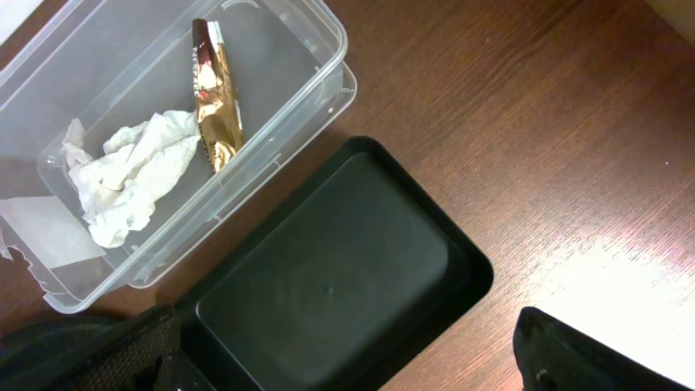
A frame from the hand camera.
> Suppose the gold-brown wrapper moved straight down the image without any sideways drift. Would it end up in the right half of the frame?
No
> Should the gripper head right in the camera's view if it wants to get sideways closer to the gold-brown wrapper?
No
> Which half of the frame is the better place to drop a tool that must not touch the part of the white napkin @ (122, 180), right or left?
Right
